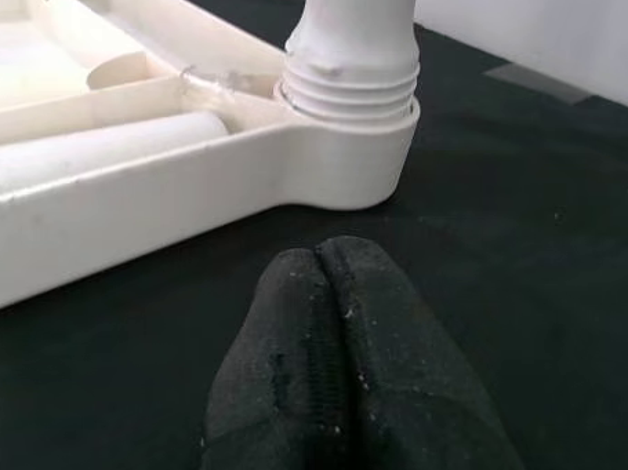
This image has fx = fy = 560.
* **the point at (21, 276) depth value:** 17.7 centimeters
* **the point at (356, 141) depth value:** 20.7 centimeters
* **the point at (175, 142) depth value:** 20.6 centimeters
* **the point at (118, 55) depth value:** 24.1 centimeters
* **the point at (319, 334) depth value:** 6.9 centimeters
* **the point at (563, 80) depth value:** 39.8 centimeters
